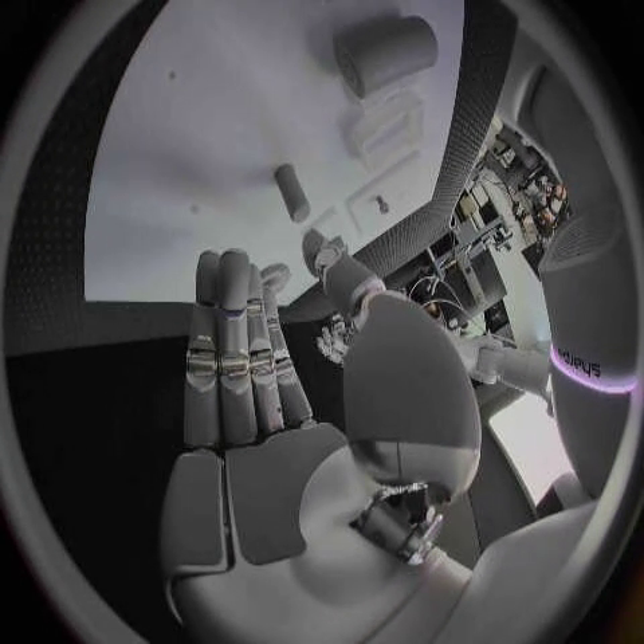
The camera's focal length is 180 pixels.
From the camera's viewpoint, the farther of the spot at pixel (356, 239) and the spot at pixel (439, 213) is the spot at pixel (439, 213).
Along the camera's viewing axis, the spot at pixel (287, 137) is 104 mm out.
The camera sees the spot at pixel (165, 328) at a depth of 234 mm.
